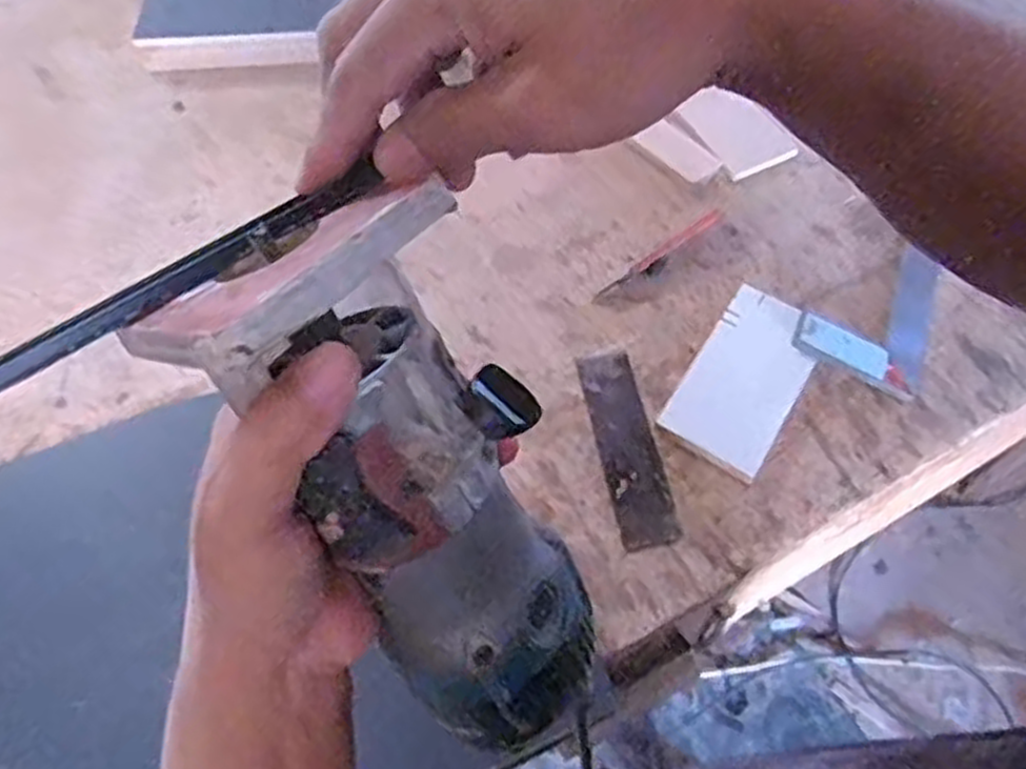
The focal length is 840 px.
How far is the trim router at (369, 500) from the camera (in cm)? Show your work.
Edges: (221, 238), (588, 680)
Actual span: about 20.2 cm
Apparent span = sqrt((588 - 221)^2 + (680 - 238)^2) = 575 px
Distance from the camera = focal length * actual span / apparent span = 840 * 20.2 / 575 = 29.5 cm
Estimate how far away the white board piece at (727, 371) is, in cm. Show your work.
Edges: (795, 307), (702, 456)
Actual span: about 17.0 cm
Apparent span = sqrt((795 - 702)^2 + (456 - 307)^2) = 176 px
Distance from the camera = focal length * actual span / apparent span = 840 * 17.0 / 176 = 81.1 cm
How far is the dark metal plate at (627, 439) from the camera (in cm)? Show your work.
Edges: (601, 353), (654, 547)
Actual span: about 18.8 cm
Apparent span = sqrt((654 - 601)^2 + (547 - 353)^2) = 201 px
Distance from the camera = focal length * actual span / apparent span = 840 * 18.8 / 201 = 78.6 cm
